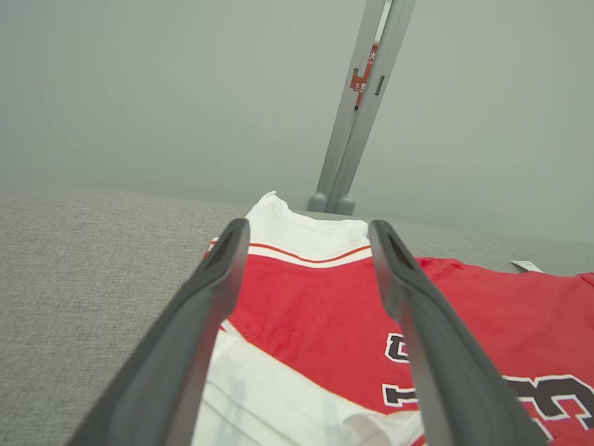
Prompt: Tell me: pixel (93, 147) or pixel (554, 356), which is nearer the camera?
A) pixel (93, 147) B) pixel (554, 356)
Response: B

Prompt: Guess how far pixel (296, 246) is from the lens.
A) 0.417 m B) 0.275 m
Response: B

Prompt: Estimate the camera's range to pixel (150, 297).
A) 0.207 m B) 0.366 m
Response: A

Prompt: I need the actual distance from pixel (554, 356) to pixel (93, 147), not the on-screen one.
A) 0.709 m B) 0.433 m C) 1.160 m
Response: A

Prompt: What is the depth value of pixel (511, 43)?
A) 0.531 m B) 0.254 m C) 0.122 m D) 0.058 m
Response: A

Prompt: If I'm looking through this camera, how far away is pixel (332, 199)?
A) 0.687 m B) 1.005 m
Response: A

